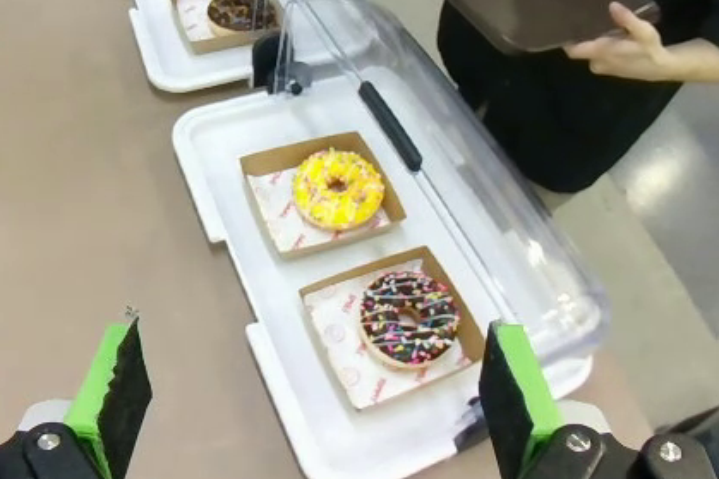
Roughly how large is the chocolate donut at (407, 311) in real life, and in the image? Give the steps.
True span: about 9.1 cm
Opposite edges: (361, 320), (459, 320)
Span in pixels = 459 - 361 = 98 px
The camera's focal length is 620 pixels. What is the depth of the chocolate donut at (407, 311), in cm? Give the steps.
Distance = focal length * true span / span in pixels = 620 * 9.1 / 98 = 57.6 cm
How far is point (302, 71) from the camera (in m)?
0.723
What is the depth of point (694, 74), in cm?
56.0
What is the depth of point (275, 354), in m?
0.533
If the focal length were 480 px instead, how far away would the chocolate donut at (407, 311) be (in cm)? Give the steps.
Distance = focal length * true span / span in pixels = 480 * 9.1 / 98 = 44.6 cm
